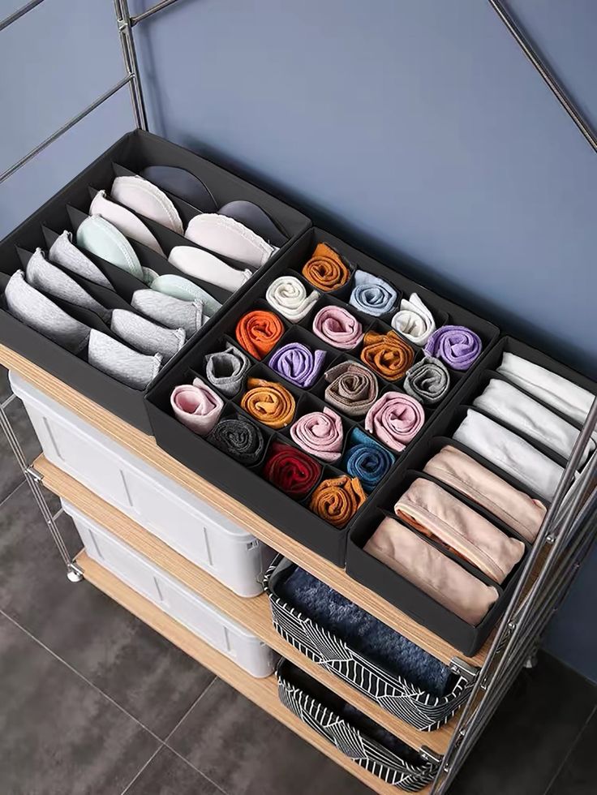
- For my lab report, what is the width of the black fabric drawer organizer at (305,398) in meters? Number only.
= 0.31
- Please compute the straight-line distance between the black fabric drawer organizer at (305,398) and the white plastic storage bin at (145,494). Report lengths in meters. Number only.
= 0.31
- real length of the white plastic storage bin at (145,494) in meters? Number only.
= 0.40
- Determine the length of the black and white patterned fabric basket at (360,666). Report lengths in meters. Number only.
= 0.27
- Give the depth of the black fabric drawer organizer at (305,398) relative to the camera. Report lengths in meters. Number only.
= 1.62
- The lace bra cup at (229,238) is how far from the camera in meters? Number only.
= 1.73
